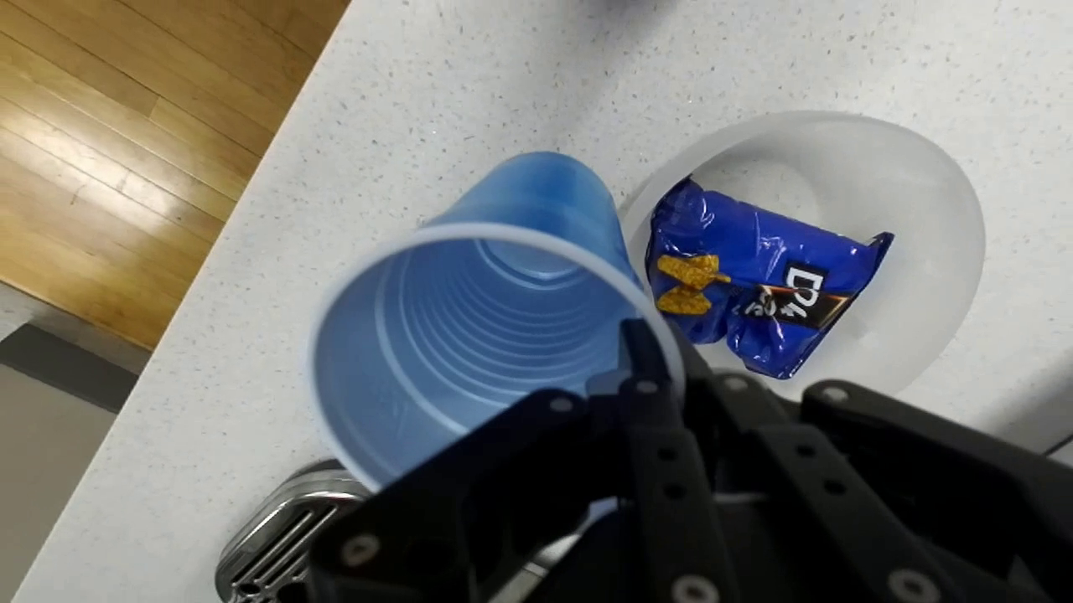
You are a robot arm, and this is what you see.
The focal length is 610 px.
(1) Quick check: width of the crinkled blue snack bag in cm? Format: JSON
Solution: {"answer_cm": 12.2}
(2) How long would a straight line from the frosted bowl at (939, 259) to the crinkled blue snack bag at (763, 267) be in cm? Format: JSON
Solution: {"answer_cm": 13.3}
